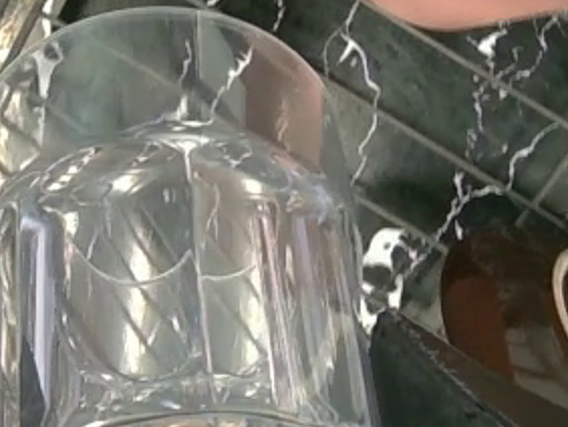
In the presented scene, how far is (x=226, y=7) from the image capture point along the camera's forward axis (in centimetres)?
29.6

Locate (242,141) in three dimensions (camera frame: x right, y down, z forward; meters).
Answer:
(-0.007, -0.012, 0.135)

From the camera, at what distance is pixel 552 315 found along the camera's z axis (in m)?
0.23

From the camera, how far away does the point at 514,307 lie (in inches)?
9.37

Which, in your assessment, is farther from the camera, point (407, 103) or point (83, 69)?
point (407, 103)

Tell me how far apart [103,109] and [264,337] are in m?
0.05

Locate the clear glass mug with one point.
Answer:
[172, 252]

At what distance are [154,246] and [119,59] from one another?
4.1 cm

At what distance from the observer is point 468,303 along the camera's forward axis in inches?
9.61

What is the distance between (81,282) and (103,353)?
0.038 ft

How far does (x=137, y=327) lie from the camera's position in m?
0.11

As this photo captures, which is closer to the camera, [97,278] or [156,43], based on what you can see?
[97,278]

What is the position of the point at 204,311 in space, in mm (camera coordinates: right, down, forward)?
(-12, 14, 115)

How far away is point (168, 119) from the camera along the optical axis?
0.13m

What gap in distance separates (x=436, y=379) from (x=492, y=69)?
218mm

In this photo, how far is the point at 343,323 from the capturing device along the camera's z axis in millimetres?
129

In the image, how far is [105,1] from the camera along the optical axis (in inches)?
11.48

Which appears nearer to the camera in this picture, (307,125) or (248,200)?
(248,200)
